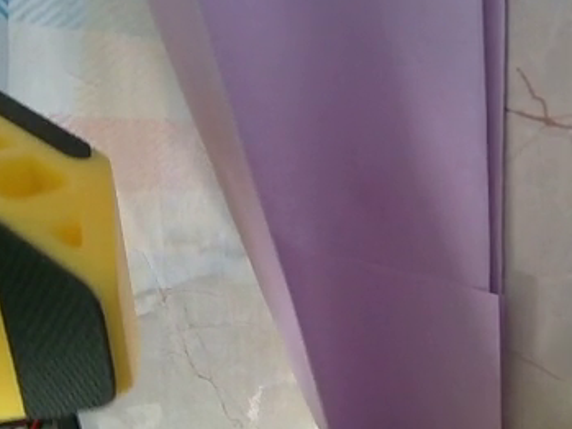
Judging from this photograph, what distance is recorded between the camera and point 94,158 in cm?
10.1

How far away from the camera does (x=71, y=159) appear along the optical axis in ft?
0.323

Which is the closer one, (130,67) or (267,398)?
(267,398)

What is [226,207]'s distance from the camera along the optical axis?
0.501ft

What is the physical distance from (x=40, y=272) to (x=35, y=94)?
0.383 metres

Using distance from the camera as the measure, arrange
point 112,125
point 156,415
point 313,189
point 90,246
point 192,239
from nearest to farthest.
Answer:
1. point 90,246
2. point 313,189
3. point 192,239
4. point 156,415
5. point 112,125

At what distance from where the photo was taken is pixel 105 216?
0.283ft

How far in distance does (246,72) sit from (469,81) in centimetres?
4.7

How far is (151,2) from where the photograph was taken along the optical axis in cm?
19.5

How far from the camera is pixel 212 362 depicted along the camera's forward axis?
166 millimetres

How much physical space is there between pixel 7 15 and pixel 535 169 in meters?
0.589

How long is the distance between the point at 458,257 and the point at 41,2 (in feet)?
1.200

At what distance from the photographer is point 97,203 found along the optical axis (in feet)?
0.291

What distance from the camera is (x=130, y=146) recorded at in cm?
22.7

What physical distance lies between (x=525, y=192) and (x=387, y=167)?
0.022 meters

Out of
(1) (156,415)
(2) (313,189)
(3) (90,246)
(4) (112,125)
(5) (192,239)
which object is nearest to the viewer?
(3) (90,246)

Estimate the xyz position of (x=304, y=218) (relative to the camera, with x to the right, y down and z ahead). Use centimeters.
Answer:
(0.3, 0.1, 10.3)

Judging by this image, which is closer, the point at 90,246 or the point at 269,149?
the point at 90,246

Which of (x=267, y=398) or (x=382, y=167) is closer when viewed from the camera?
(x=382, y=167)

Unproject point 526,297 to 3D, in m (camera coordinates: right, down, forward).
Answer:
(0.028, 0.010, 0.074)

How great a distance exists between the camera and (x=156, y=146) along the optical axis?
0.657 ft

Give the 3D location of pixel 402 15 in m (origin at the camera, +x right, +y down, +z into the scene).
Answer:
(0.016, -0.026, 0.086)

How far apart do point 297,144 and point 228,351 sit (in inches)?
2.68
